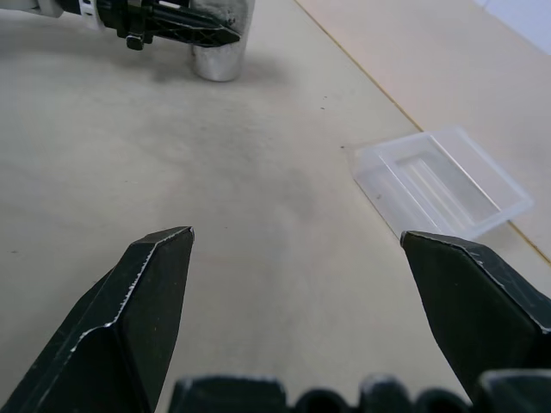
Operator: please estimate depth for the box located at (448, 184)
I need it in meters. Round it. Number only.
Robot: 0.31
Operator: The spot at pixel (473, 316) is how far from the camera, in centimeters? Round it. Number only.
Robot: 7
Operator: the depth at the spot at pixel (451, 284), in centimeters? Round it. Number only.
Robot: 8
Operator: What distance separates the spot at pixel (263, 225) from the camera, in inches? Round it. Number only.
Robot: 9
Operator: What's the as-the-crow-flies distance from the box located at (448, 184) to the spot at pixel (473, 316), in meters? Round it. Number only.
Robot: 0.27
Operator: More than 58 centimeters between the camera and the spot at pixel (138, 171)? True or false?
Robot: False.
